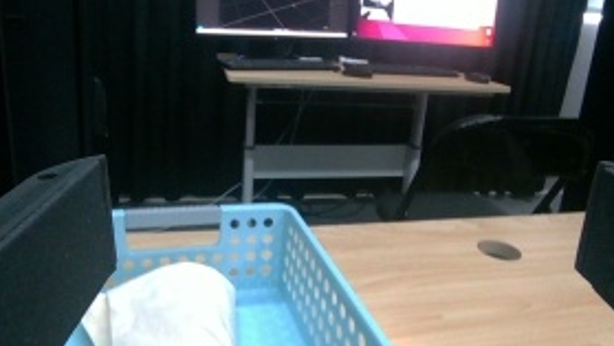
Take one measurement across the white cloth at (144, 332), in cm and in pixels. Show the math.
True size ≈ 10.5 cm
Endpoints: (91, 335), (234, 329)
Size in pixels = √((234 − 91)² + (335 − 329)²) = 143 px
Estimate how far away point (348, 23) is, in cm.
193.3
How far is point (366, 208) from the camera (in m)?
2.412
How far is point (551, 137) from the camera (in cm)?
108.8
